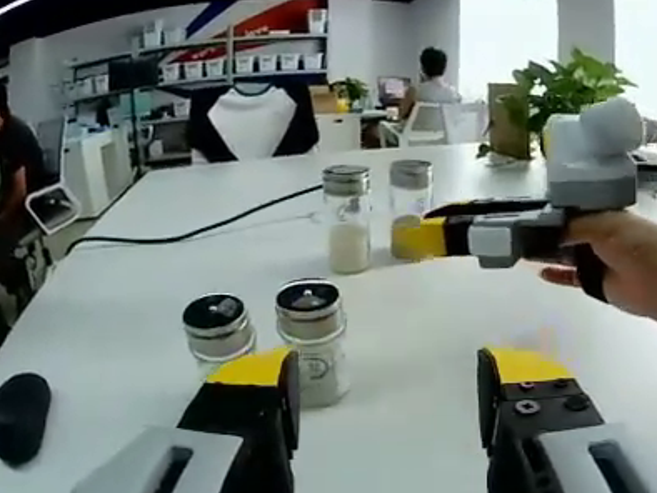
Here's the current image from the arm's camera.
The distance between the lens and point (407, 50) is 4.80 m.
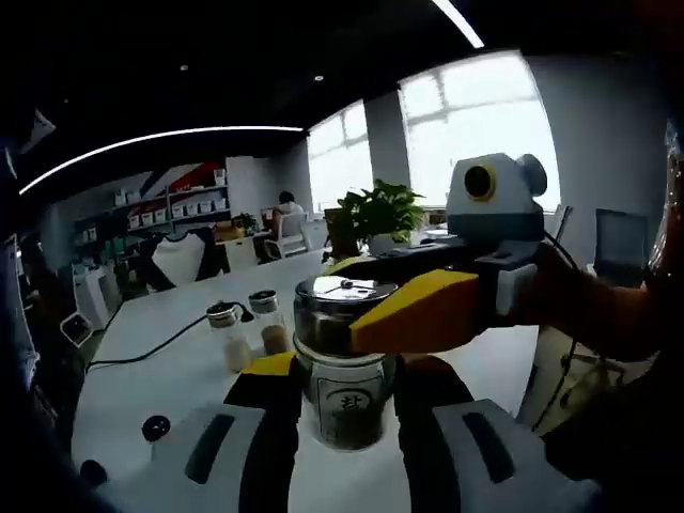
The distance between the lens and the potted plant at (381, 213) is 0.95 m.
